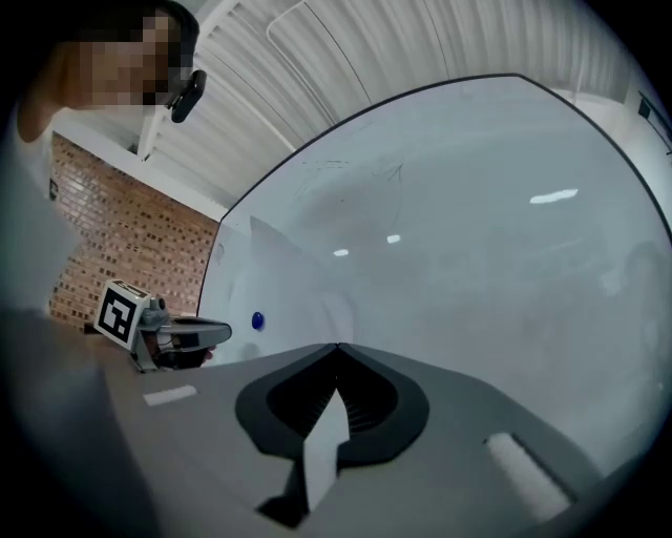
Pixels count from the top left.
camera to the spot at pixel (413,304) longer than camera to the spot at pixel (294,268)? Yes or no?
Answer: no
The spot at pixel (219,170) — depth?
Answer: 1.463m
Which is farther out, the spot at pixel (217,213) or the spot at pixel (405,180)?
Answer: the spot at pixel (217,213)
Range to the spot at pixel (362,327)?
Answer: 0.146m
The spot at pixel (411,210) closer than 0.24m to the lens? Yes or no?
Answer: yes
